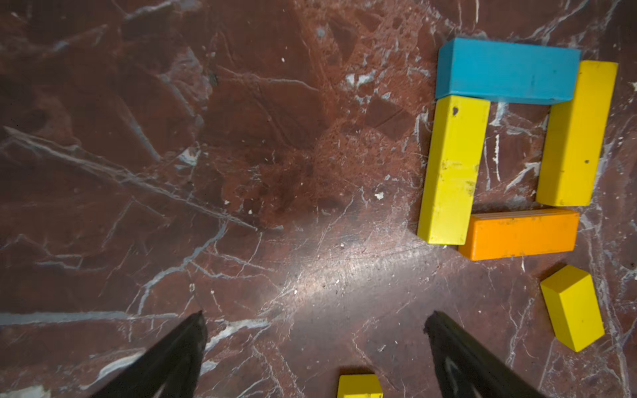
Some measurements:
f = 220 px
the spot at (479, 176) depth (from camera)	16 centimetres
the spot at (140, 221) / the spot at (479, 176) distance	23 centimetres
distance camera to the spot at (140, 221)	14 centimetres
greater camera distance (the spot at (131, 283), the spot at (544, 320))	the spot at (544, 320)
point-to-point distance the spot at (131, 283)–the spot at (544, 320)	33 centimetres
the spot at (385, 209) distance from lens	16 centimetres
